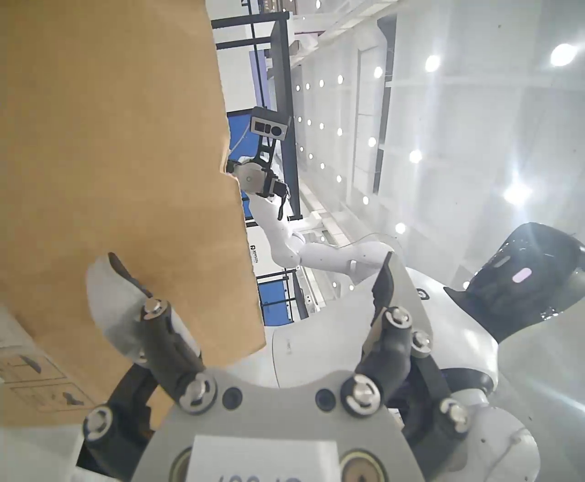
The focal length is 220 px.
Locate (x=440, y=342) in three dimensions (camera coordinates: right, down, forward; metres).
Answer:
(0.284, 0.172, 0.371)

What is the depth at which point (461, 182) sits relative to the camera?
394.5 centimetres

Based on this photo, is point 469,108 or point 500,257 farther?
point 469,108

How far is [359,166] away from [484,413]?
598.8 centimetres

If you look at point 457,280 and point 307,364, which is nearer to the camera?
point 307,364

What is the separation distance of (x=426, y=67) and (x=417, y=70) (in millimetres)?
163

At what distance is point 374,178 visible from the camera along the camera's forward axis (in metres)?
5.28

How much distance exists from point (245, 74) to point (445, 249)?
453.2 centimetres

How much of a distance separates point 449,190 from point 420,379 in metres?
5.36

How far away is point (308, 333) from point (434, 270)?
4.73 m

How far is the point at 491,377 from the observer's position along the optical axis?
1.186 feet

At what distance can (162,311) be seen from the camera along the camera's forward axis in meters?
0.07

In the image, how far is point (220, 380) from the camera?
0.06 m

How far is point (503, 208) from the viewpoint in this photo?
3.46 meters

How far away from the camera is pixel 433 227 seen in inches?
179.80

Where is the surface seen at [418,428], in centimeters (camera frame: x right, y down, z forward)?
(4.4, 5.8, 6.5)

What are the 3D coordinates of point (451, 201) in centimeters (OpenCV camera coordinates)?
(338.6, -85.5, 418.4)

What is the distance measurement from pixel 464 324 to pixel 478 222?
4836 millimetres

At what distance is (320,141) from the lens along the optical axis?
20.931ft

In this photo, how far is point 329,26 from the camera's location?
4.29m

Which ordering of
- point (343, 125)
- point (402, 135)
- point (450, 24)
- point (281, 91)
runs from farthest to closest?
point (343, 125) > point (402, 135) > point (450, 24) > point (281, 91)

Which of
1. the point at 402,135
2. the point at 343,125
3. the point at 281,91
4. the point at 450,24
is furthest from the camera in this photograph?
the point at 343,125

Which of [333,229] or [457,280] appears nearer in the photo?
[457,280]
